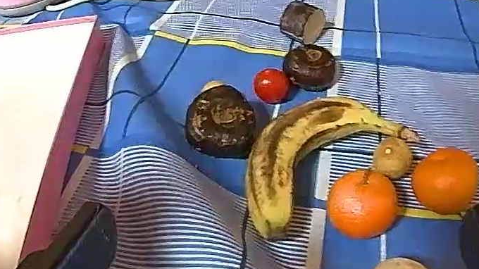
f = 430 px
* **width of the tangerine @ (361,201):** 3.8 cm
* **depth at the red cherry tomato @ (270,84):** 32.1 cm
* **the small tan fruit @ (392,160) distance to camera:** 26.0 cm
